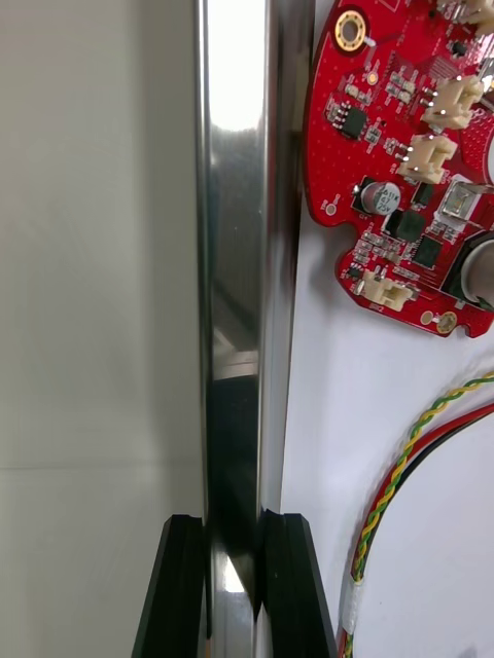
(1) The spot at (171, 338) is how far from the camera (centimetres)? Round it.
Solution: I'd say 14cm.
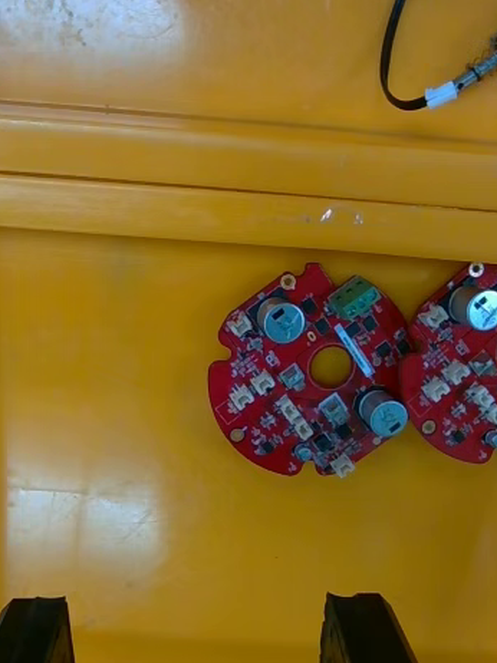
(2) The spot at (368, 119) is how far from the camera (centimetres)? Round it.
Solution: I'd say 22cm.
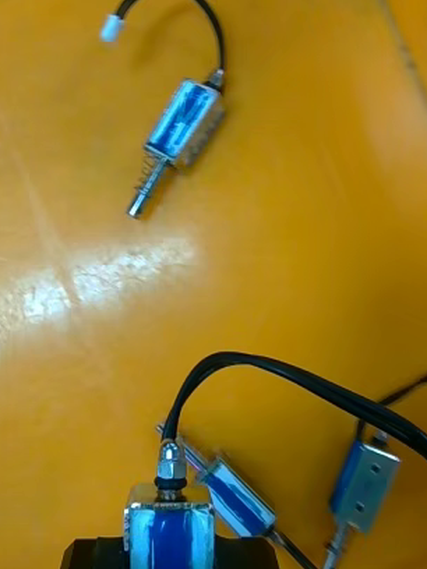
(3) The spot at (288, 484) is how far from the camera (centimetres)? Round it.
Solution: I'd say 21cm.
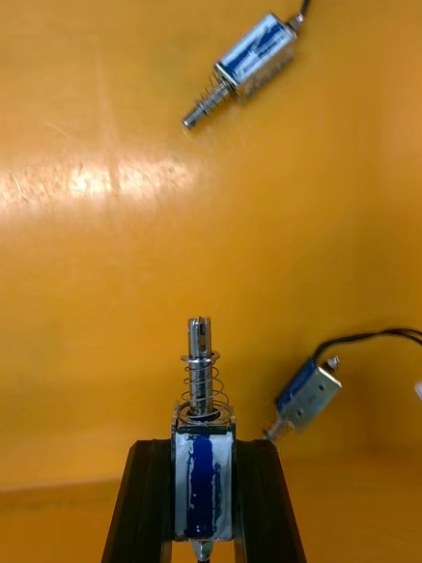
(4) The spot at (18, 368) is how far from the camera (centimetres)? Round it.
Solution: I'd say 18cm.
